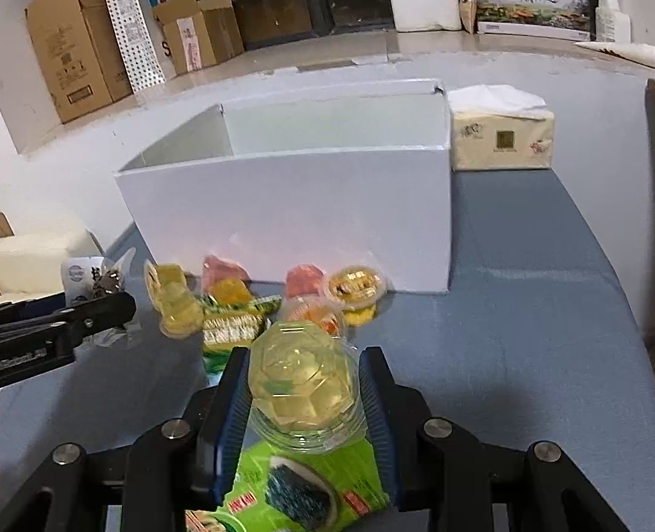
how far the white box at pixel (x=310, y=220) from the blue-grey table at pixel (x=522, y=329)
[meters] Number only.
0.174
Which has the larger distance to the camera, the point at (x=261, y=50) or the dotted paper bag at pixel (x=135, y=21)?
point at (x=261, y=50)
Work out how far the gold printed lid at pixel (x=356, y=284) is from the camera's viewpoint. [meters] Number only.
0.264
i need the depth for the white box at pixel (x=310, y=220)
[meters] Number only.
0.266
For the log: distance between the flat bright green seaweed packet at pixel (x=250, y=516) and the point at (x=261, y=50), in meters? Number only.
1.036
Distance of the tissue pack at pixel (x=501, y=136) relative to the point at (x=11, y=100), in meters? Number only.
1.080
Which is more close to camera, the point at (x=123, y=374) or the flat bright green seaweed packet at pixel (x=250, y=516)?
flat bright green seaweed packet at pixel (x=250, y=516)
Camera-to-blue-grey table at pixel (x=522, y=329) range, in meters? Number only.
0.240
